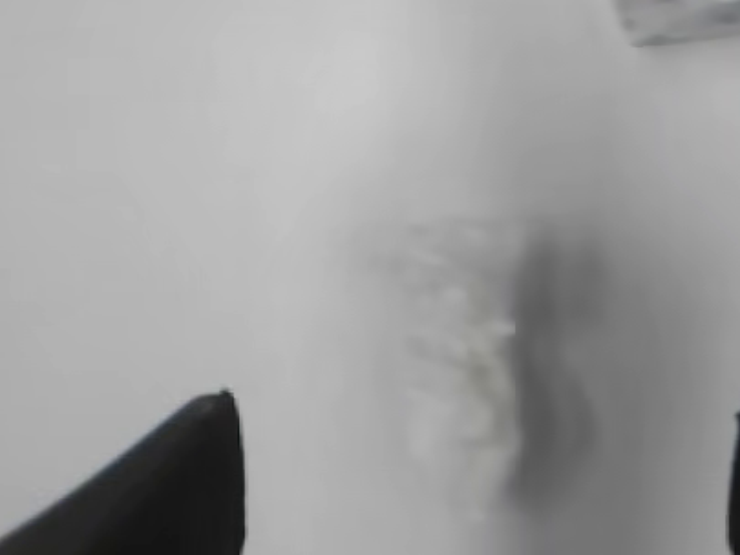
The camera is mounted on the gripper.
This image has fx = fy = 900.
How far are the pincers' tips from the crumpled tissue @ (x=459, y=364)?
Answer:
Around 19.5 centimeters
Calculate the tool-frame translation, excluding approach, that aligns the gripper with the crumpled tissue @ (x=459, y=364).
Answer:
Left by 0.7 centimeters; down by 8.3 centimeters
